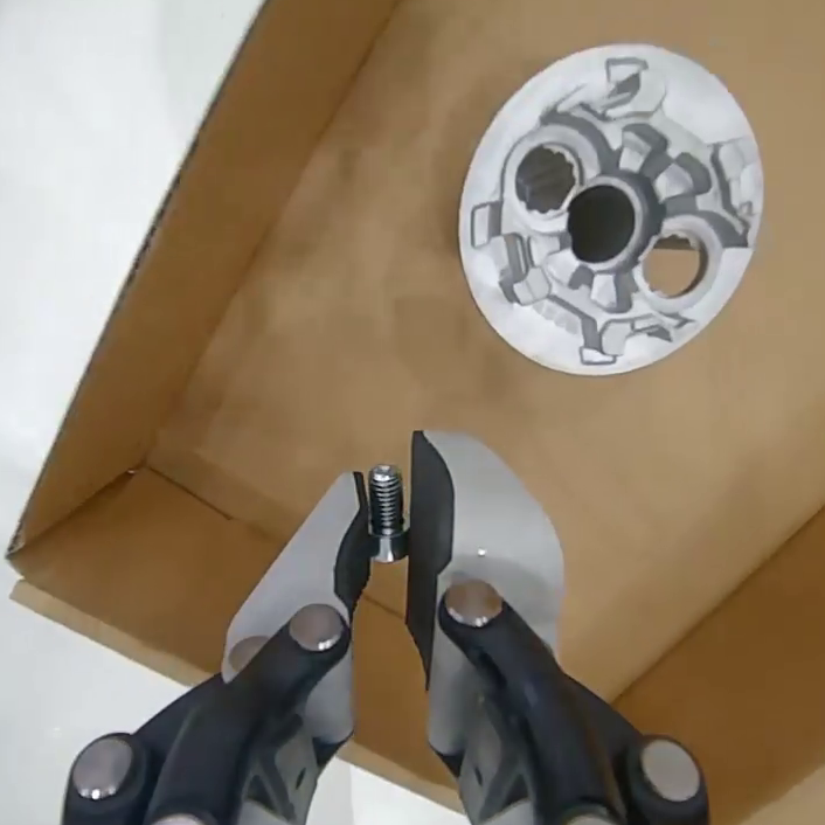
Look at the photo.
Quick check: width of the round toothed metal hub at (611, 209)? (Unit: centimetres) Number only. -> 5.8
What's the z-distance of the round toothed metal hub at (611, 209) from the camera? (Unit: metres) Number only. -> 0.106
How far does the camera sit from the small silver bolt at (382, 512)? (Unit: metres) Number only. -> 0.118
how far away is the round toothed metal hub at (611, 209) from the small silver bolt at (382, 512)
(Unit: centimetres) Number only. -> 7.5
